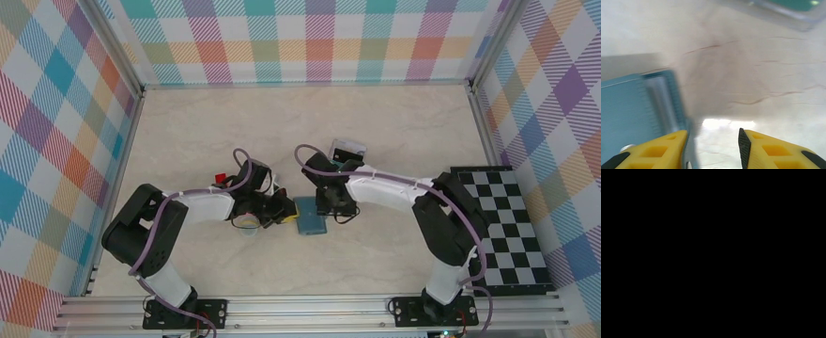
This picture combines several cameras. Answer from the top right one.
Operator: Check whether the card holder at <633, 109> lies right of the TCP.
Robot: Nope.
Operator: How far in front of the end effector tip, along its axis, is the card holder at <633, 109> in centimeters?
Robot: Approximately 0.8 cm.
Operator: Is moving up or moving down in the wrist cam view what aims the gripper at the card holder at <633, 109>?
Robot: Up.
